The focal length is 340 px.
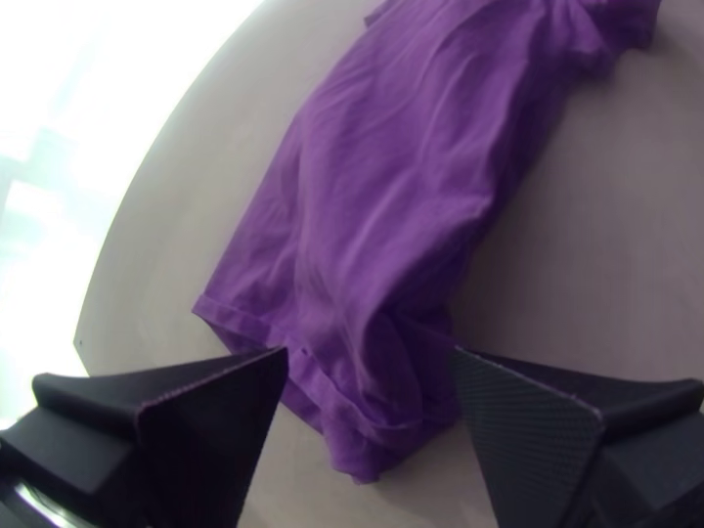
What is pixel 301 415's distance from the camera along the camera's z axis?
0.22 metres

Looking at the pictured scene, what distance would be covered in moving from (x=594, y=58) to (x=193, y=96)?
0.41m

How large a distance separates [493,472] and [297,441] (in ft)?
0.62

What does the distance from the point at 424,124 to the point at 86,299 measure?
0.46 m

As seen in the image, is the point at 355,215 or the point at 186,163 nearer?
the point at 355,215

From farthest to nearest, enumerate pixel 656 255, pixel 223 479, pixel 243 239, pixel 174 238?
pixel 174 238 > pixel 243 239 > pixel 656 255 > pixel 223 479

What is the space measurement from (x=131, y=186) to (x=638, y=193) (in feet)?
1.68

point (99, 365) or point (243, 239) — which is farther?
point (99, 365)

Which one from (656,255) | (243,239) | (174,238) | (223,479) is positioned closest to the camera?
(223,479)

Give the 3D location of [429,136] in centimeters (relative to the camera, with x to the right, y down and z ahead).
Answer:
(4.4, -7.3, 17.9)

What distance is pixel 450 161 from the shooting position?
6.62 inches

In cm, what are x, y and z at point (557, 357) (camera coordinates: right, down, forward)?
(13.1, 5.9, 18.0)

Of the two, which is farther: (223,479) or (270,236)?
(270,236)

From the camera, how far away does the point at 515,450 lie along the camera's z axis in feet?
0.21

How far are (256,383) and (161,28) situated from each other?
1.673ft

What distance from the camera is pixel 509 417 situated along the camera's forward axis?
68mm

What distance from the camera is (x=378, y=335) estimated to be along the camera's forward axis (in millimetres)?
149

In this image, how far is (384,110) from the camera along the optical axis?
0.20 m

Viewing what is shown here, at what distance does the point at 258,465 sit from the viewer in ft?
0.78

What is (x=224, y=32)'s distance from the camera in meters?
0.35

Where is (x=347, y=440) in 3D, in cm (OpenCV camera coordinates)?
(-0.4, 10.7, 18.5)

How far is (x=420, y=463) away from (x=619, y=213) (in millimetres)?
222

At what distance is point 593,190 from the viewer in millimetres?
186
